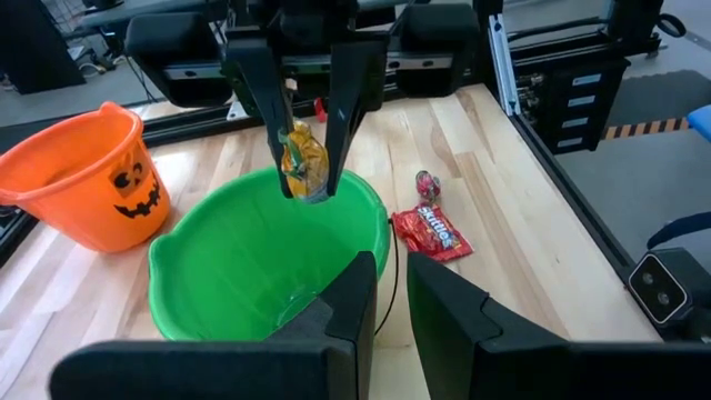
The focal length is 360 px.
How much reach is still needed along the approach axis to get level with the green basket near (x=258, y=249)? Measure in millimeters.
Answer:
201 mm
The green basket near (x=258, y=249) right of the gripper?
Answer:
No
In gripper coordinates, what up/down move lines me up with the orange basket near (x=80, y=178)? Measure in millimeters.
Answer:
42 mm down
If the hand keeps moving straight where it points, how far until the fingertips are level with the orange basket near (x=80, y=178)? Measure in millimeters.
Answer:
245 mm
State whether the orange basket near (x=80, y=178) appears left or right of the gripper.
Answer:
Left
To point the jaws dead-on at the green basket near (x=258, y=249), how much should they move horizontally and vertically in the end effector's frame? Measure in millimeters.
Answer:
104 mm to the left; 98 mm down
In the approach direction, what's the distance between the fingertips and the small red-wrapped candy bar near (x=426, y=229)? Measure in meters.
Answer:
0.254 m
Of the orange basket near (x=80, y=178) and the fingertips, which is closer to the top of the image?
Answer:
The orange basket near (x=80, y=178)
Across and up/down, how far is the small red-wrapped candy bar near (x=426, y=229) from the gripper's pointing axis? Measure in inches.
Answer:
2.4 in to the right; 4.0 in down
